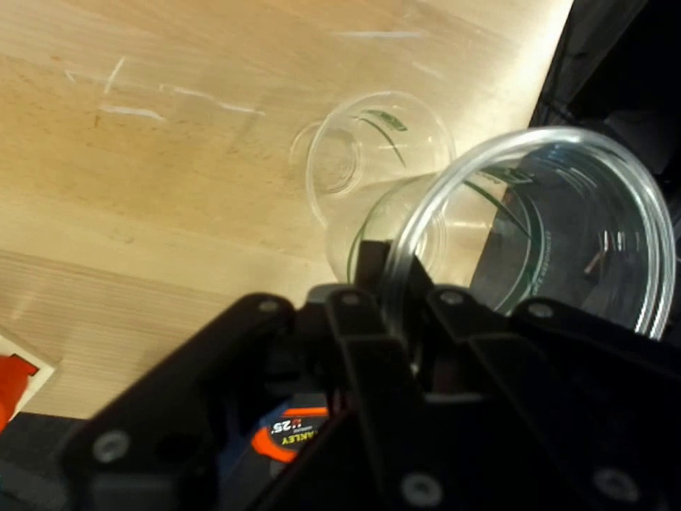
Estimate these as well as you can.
- the point at (590, 50) vs the point at (439, 35) nearer: The point at (439, 35).
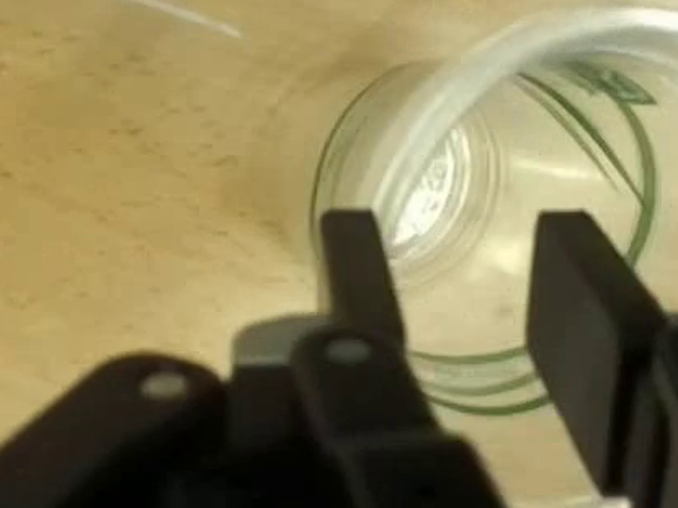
- the point at (339, 90) vs the point at (402, 430) nearer: The point at (402, 430).
